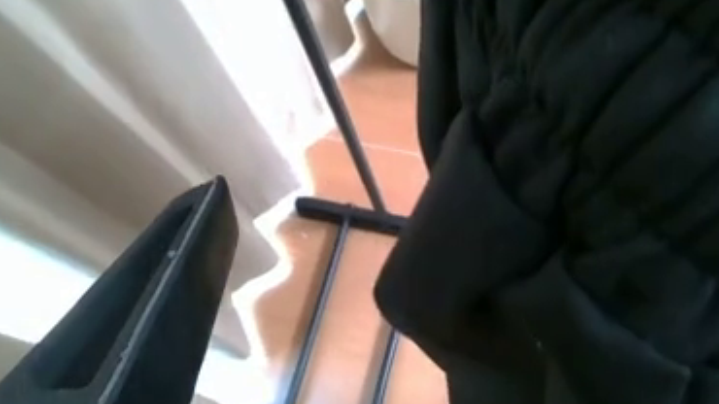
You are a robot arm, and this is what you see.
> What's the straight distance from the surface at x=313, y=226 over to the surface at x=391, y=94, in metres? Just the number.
0.358
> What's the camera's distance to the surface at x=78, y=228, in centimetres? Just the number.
79.1
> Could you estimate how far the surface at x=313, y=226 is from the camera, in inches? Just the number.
53.5
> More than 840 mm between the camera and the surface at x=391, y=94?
Yes.
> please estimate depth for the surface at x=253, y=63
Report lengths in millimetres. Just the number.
1098
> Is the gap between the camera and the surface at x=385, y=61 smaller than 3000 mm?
Yes.
